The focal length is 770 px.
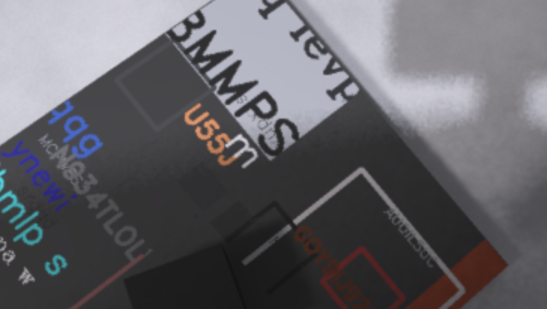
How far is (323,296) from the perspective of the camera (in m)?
0.27

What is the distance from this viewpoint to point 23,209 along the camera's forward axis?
276mm

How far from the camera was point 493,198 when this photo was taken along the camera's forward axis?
28.9 centimetres

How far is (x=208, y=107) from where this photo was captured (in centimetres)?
28.4

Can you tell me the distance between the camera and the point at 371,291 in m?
0.27

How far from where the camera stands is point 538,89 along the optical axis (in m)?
0.30

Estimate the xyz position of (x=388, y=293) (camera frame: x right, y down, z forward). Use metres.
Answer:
(0.041, 0.049, 0.268)

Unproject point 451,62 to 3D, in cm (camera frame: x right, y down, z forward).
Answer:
(7.2, -3.7, 30.2)

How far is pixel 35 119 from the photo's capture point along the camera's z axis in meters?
0.30

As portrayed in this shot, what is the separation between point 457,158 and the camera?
29.3cm
